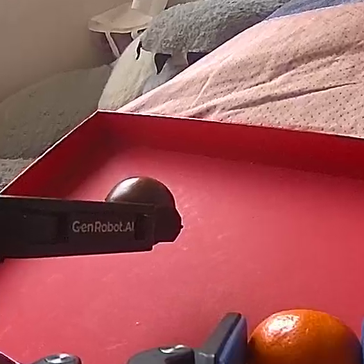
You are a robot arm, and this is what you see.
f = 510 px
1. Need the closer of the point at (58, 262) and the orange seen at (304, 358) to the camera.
The orange seen at (304, 358) is the nearer one.
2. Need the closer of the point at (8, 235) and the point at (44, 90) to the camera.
The point at (8, 235) is the nearer one.
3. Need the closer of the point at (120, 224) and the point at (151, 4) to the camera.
The point at (120, 224) is the nearer one.
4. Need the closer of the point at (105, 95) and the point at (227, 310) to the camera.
The point at (227, 310) is the nearer one.
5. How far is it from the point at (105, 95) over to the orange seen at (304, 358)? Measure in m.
About 1.064 metres.
